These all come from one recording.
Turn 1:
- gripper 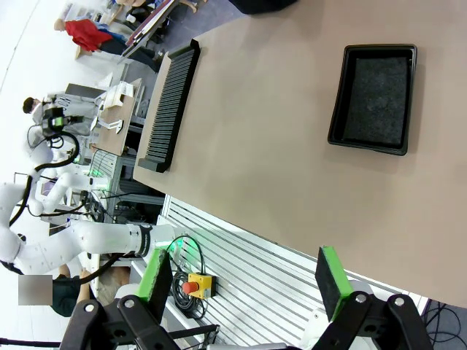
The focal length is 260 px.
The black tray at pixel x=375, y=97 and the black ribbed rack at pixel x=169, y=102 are 0.709 m apart.
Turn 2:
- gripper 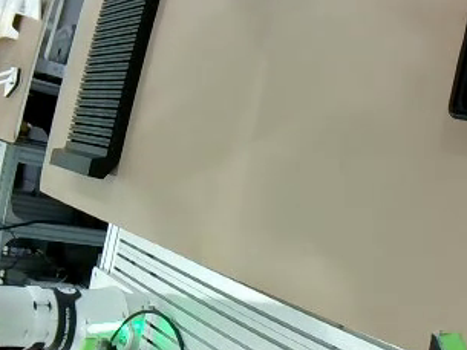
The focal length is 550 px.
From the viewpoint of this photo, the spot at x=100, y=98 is 0.911 m away.
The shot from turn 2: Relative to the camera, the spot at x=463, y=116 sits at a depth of 0.406 m.
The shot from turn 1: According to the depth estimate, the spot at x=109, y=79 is 3.225 m from the camera.
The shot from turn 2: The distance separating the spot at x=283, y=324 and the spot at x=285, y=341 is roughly 0.024 m.
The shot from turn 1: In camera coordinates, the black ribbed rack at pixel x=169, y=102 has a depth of 0.894 m.
